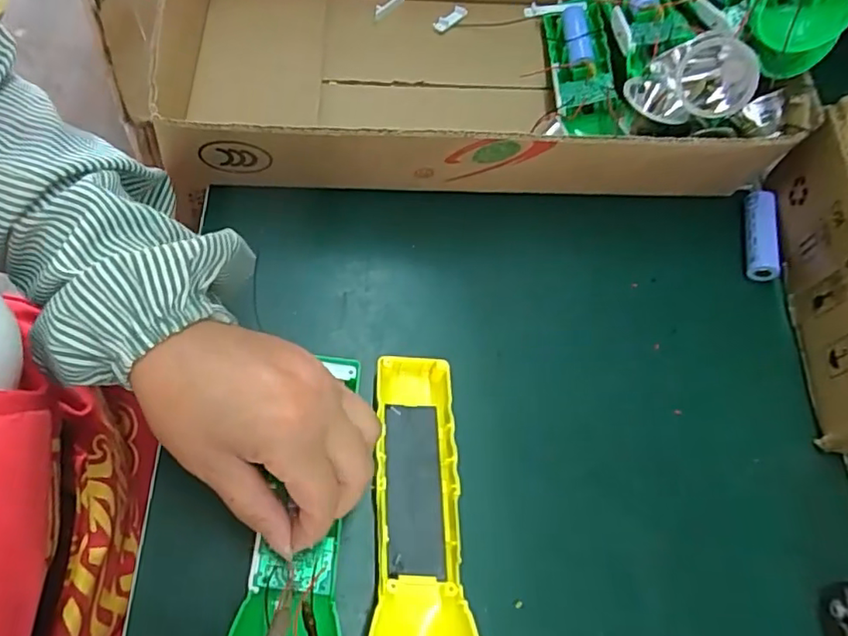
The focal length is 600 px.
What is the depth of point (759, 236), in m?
0.395
